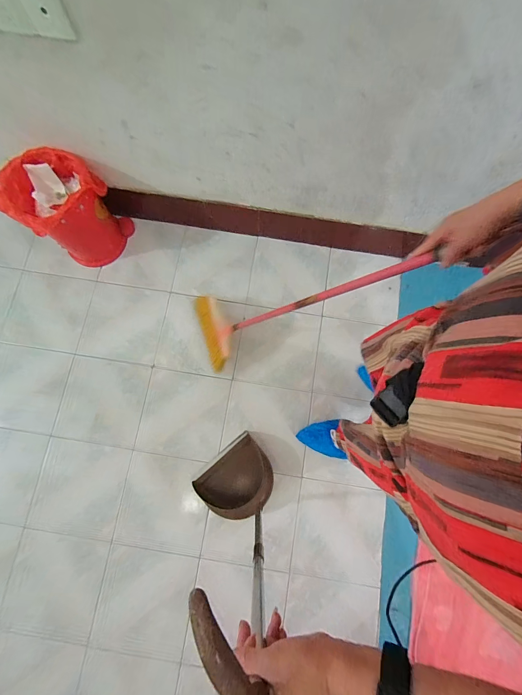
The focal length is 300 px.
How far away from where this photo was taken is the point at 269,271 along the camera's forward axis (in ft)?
3.77

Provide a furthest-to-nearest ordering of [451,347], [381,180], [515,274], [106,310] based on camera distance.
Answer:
[106,310] > [381,180] > [451,347] > [515,274]

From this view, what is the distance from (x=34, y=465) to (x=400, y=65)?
1.55 m

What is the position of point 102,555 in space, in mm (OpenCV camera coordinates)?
(-526, 697, 973)

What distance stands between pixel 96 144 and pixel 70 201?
19.6cm

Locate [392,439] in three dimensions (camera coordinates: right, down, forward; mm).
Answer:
(155, 110, 343)

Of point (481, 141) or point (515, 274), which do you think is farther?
point (481, 141)

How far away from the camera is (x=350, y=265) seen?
1.29m

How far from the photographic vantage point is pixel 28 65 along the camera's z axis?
777 mm

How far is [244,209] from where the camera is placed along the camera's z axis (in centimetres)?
113.9

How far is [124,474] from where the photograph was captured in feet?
3.42

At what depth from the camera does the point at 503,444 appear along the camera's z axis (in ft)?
0.54

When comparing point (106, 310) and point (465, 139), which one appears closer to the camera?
point (465, 139)

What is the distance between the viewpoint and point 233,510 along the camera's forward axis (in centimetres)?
93.5

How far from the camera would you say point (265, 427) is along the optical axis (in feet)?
3.51

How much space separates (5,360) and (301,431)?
1.15 metres

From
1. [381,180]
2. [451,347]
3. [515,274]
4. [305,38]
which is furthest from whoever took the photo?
[381,180]

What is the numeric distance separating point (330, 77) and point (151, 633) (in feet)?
5.42

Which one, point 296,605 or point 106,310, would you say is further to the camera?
point 106,310

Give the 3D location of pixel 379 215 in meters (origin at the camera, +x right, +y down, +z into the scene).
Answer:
(0.414, -0.453, 1.049)

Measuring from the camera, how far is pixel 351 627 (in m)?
0.98

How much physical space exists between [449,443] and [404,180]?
3.144ft

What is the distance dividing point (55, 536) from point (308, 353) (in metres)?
1.08
